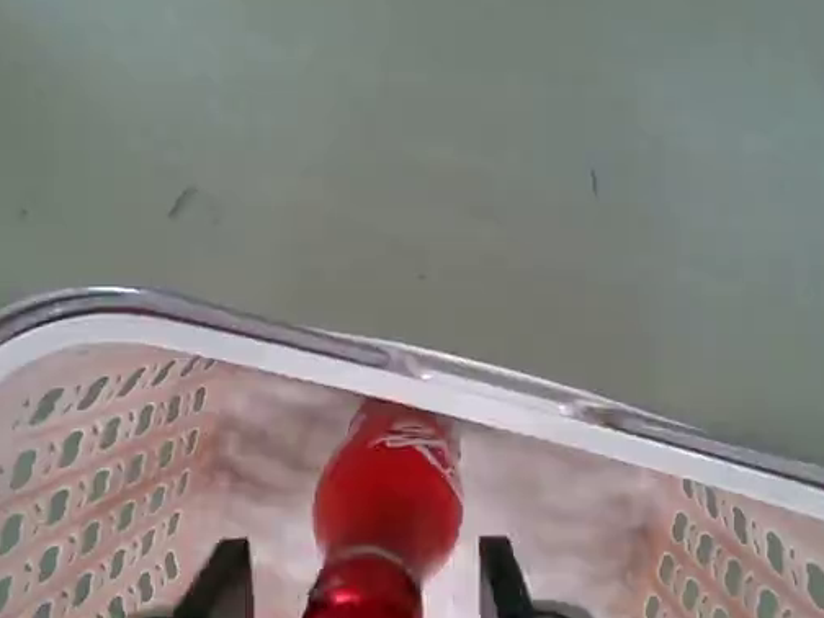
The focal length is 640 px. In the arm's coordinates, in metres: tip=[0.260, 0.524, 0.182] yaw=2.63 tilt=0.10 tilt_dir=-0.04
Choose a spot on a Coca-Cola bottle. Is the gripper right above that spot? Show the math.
Coca-Cola bottle: at (378, 530)
Going straight down, the gripper lands at: (373, 545)
Error right in the picture ≈ 0.000 m
Error up in the picture ≈ -0.004 m
Picture right, in the arm's axes = (cos(yaw), sin(yaw)) = (cos(2.63), sin(2.63)) = (-0.872, 0.490)
Picture up, in the arm's axes = (-sin(yaw), cos(yaw)) = (-0.490, -0.872)
Move = error right * picture right + error up * picture up = 0.000 * (-0.872, 0.490) + (-0.004) * (-0.490, -0.872) = (0.002, 0.003) m
Target = tip + move = (0.260, 0.524) + (0.002, 0.003) = (0.262, 0.527) m
Distance to move = sqrt(0.002^2 + 0.003^2) = 0.004 m
Lined up (within 0.02 m)? 0.004 < 0.02, so yes
